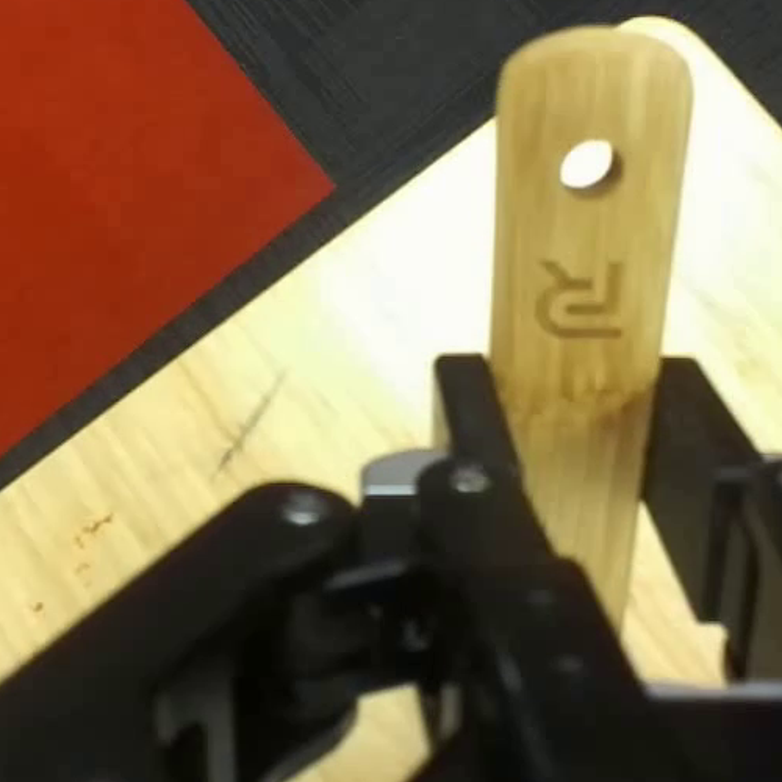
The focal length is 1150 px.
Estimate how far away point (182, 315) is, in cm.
129.8
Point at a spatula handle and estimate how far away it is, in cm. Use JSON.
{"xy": [585, 235], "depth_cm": 15.5}
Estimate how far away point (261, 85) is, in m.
1.326
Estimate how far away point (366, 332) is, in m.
0.389
